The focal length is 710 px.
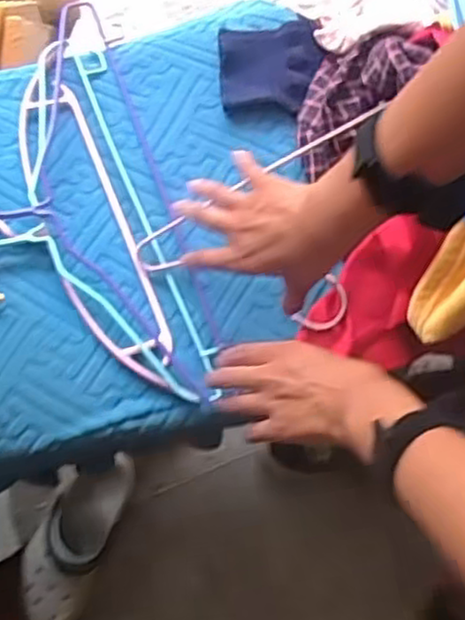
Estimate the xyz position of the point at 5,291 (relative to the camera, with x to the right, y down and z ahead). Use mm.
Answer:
(-206, -17, 624)

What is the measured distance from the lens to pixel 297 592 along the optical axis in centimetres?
106.2

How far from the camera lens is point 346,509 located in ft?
3.557

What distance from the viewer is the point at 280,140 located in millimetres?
712

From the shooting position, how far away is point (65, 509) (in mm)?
1009

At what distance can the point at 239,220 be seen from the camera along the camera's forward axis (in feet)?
1.837

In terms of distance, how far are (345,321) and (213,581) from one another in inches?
22.19

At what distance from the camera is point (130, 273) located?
0.675 meters

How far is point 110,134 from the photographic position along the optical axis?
0.706 metres

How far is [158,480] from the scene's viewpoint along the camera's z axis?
108.7cm

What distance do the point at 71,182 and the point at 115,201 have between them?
0.048 m

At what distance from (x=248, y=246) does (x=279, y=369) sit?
0.098 m

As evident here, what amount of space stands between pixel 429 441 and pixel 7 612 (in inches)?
28.98

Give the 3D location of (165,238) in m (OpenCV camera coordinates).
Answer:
(-0.067, -0.070, 0.685)

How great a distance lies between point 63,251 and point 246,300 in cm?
18.0

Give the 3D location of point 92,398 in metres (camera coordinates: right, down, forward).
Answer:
(-0.128, 0.080, 0.630)

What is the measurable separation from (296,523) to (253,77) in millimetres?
671

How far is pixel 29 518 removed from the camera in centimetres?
107.0
